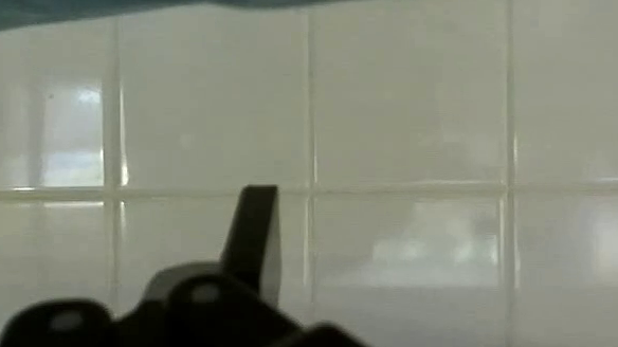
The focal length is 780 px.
**Tell me the distance between the spot at pixel <203, 97> and the spot at pixel <425, 59>. Answer in centimeters. Reply in plain English.**
It comes to 12.8 cm.

**Camera distance of the spot at pixel <459, 97> in centimeters? Reply in plain English.**
Around 43.5 cm.

**Let me check the distance from the spot at pixel <500, 326> to the spot at pixel <459, 97>. Answer in centimeters. Reply in plain English.**
That's roughly 13.2 cm.

**What is the true 3D distance from the spot at pixel <253, 143> to the spot at pixel <501, 11> in centimeters? Reply in plain English.**
I get 15.9 cm.

**Tell me the distance from the viewpoint to the spot at pixel <203, 97>. Answer in centimeters. Reply in plain English.**
Somewhere near 44.3 cm.

**Distance of the spot at pixel <425, 59> from the lens in centimeters? Reply in plain English.**
43.4 cm or so.

